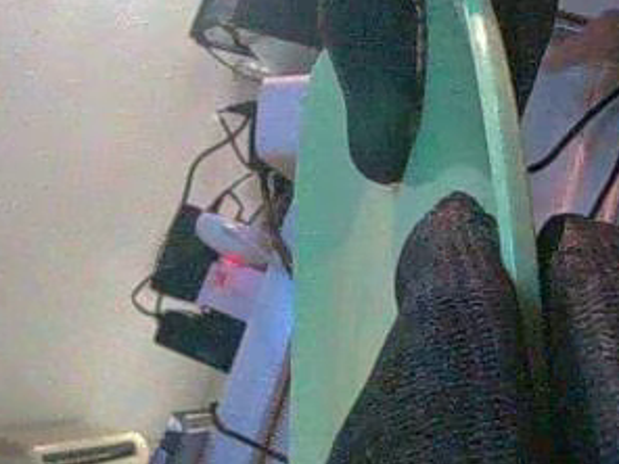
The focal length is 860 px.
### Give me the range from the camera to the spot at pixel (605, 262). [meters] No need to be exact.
About 0.08 m

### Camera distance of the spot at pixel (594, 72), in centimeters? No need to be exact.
About 62 cm

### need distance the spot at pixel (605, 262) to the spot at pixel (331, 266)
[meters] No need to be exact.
About 0.15 m

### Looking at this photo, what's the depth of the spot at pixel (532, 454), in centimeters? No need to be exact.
About 6 cm

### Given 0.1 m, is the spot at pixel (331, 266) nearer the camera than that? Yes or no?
No

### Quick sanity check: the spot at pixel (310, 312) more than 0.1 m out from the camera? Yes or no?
Yes

